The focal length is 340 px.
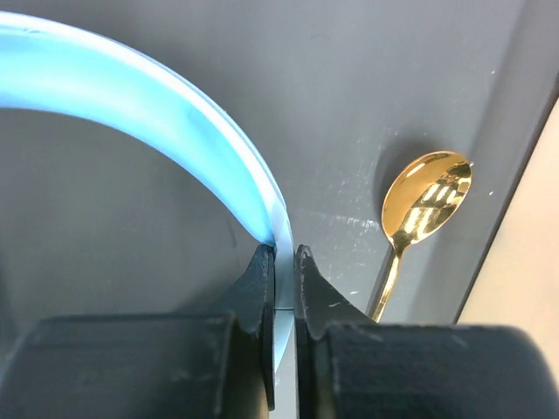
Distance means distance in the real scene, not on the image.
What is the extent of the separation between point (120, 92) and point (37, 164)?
0.203ft

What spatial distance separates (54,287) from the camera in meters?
0.172

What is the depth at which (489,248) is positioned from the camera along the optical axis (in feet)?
0.633

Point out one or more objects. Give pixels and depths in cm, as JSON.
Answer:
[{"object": "gold spoon", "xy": [428, 196], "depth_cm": 15.5}, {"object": "light-blue headphones", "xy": [175, 96], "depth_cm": 12.4}]

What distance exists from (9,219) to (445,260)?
225mm

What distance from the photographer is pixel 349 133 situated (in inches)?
6.52

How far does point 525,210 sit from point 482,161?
0.105ft

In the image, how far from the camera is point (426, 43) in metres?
0.157

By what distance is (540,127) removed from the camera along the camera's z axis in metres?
0.170

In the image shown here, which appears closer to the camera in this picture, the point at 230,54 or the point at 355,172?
the point at 230,54

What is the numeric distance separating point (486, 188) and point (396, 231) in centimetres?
5.9

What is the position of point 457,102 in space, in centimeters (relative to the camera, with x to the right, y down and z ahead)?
(8.6, -5.3, 16.7)

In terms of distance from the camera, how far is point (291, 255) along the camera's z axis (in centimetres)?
12.8

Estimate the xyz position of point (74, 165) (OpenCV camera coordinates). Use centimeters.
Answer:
(-9.7, -2.1, 15.6)

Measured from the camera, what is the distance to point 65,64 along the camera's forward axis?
118 mm

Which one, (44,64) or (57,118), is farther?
(57,118)

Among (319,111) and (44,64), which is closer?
(44,64)

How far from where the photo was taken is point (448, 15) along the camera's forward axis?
0.155 m
